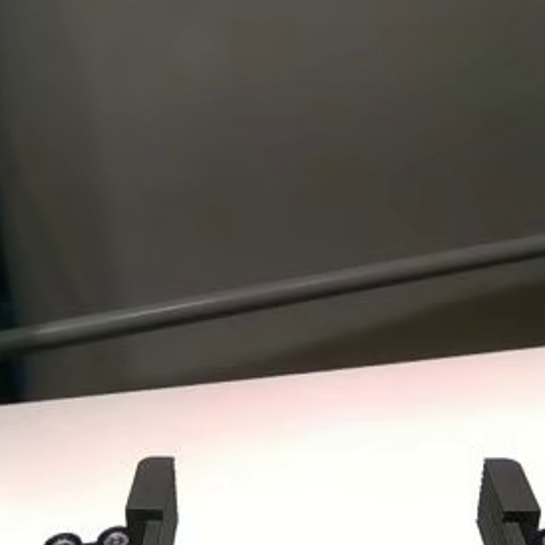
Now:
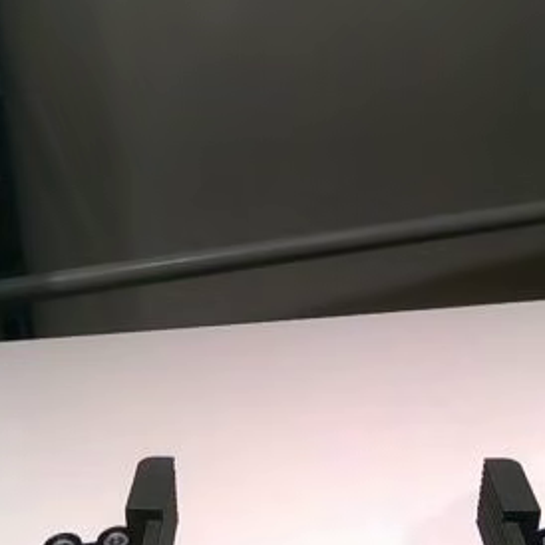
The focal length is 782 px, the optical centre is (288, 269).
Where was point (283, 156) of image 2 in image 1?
[270, 196]
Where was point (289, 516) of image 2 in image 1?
out of view
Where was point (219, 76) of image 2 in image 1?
[204, 120]
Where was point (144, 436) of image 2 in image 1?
hidden
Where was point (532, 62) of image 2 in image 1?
[514, 97]
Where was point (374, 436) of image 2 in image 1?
[362, 501]
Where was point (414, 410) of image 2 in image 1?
[402, 472]
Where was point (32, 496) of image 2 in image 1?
out of view
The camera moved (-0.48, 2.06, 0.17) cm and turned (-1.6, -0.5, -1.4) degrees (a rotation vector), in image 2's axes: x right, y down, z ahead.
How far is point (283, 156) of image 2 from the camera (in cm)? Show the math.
Match in image 1: (270, 196)
Lens distortion: small
With the camera's turn undone = (270, 196) rotated by (1.6, 0.5, 1.4) degrees = (279, 174)
Disparity in y = 174 - 156 = 18 px
Pixels from centre = 174 - 269 = -95 px
Depth = (focal length × move down - pixels from centre × move ahead) / disparity = (782 × 2.06 - (-95) × 0.17) / 18 = (1610.92 - (-16.15)) / 18 = 1627.07 / 18 = 90.4 cm
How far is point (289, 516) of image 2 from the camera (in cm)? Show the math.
Match in image 1: out of view, so can't triangulate
Depth ≈ 31.4 cm
